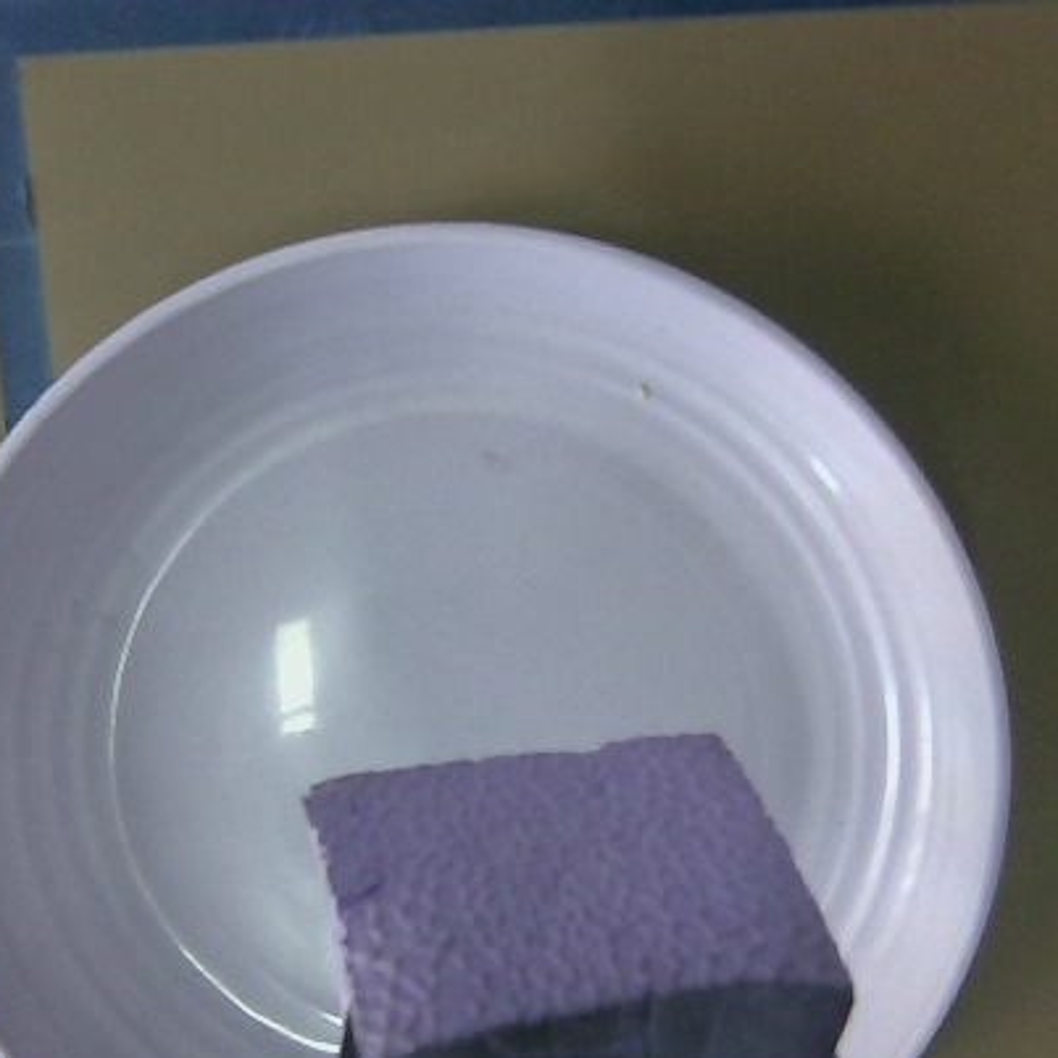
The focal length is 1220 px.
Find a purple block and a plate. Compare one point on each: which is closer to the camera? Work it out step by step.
Purple block: pixel (598, 980), depth ~ 13.2 cm
Plate: pixel (417, 493), depth ~ 23.0 cm
Depths: 13.2 < 23.0
Closer: purple block
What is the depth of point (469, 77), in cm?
22.0
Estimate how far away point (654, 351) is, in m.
0.216
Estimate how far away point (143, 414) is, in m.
0.213
